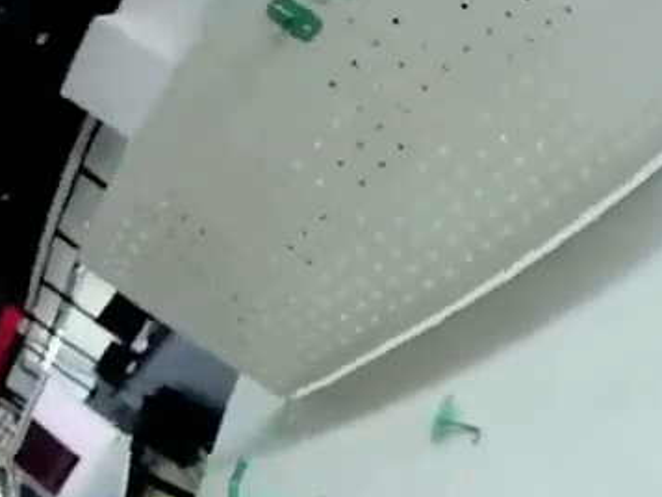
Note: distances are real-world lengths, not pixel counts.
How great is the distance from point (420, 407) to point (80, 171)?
430.1 centimetres

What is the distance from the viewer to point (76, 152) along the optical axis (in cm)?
337.1

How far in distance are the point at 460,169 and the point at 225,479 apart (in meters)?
0.548

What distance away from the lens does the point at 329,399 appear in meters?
0.483

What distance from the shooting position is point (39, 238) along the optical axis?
12.497 ft

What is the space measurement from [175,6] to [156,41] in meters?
0.310

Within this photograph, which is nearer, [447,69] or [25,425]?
[447,69]

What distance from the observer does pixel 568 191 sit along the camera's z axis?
328 millimetres

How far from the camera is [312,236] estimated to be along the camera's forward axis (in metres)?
0.391

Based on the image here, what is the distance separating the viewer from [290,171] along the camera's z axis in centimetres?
35.5

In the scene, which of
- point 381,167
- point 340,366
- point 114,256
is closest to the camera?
point 381,167

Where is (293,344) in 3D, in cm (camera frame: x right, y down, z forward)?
(-4.5, 11.9, 48.1)

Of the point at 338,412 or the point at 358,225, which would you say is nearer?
the point at 358,225

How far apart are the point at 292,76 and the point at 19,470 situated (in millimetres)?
1065

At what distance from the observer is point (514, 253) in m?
0.374

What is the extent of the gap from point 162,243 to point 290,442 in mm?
307

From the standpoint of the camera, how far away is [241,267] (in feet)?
1.384

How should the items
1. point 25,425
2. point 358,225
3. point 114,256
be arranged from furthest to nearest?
point 25,425, point 114,256, point 358,225

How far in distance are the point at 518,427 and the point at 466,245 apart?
179mm

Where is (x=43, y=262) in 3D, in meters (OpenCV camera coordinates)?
(-3.599, 0.038, 4.037)

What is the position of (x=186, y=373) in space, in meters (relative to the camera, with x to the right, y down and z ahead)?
(-0.922, 0.800, 2.313)

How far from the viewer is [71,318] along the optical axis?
4.402 meters
